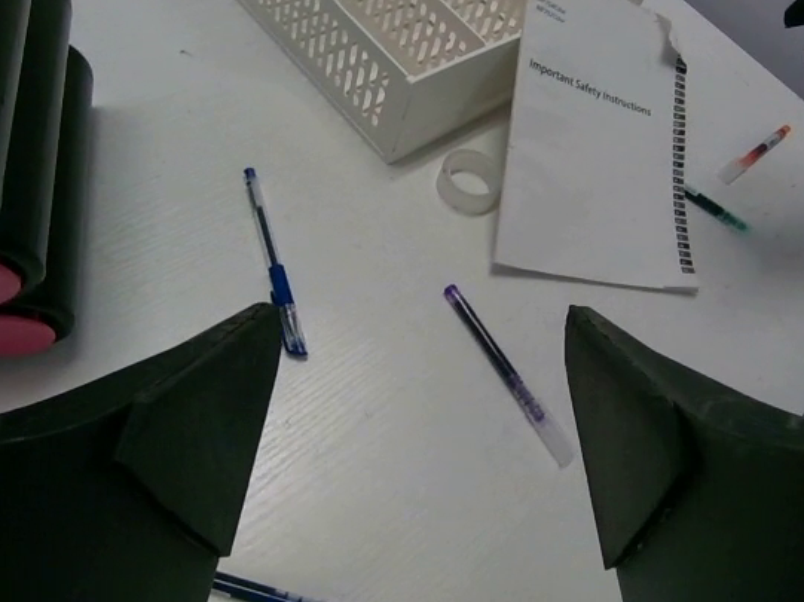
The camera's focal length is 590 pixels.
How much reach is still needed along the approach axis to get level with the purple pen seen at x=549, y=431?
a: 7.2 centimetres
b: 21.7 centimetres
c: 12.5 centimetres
a: 7.2 centimetres
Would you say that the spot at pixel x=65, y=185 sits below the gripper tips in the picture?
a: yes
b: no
b: no
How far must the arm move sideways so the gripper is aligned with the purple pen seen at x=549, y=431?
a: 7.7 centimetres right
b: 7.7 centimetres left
a: 7.7 centimetres right
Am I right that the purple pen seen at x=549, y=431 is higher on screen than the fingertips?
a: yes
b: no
b: no
